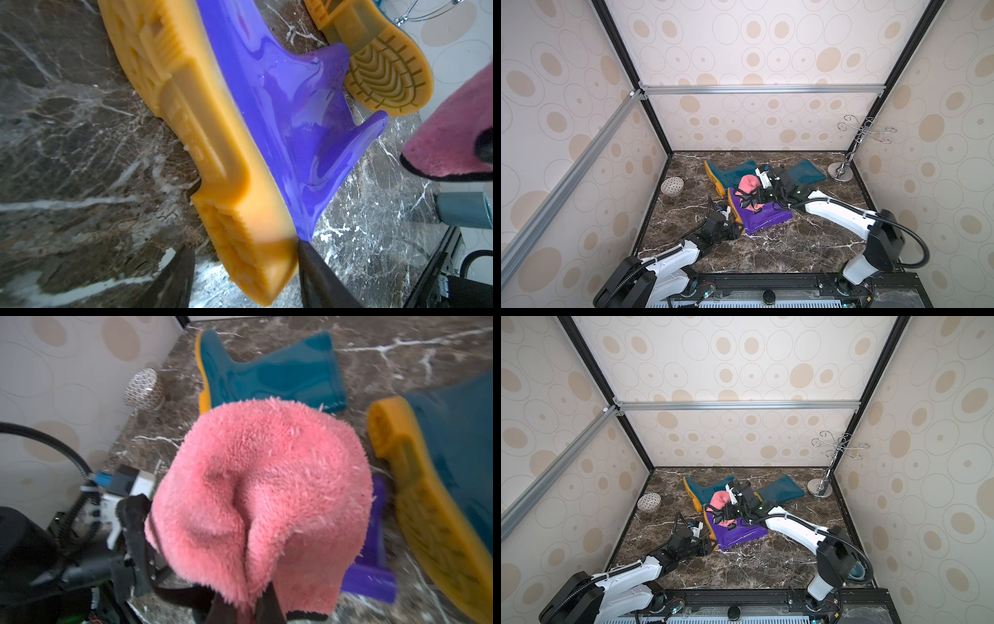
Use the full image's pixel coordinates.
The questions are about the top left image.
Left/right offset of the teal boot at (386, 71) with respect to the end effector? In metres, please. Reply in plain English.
The lateral move that lines the hand up with the teal boot at (386, 71) is 0.199 metres right.
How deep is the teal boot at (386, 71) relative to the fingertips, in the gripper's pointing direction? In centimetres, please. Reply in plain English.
Counting only the direction the gripper points, the teal boot at (386, 71) is ahead of the jaw tips by 20.0 centimetres.
